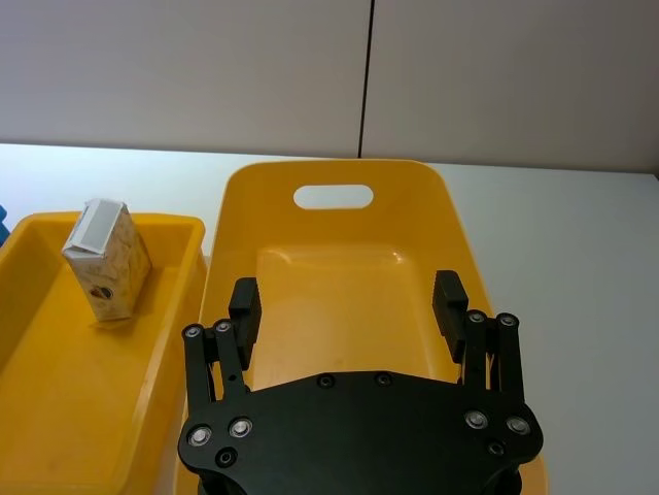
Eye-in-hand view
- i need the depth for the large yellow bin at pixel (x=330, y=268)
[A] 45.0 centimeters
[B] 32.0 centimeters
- A
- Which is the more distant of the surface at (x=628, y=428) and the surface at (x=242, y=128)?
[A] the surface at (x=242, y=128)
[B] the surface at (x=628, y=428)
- A
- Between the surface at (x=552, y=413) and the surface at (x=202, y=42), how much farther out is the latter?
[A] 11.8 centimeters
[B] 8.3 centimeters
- A
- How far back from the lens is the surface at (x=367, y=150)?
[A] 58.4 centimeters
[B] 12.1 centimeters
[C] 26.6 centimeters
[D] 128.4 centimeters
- A
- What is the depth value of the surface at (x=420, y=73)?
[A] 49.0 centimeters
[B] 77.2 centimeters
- A
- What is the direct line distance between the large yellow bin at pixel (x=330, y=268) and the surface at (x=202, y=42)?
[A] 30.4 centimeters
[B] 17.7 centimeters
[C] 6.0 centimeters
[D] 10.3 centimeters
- A
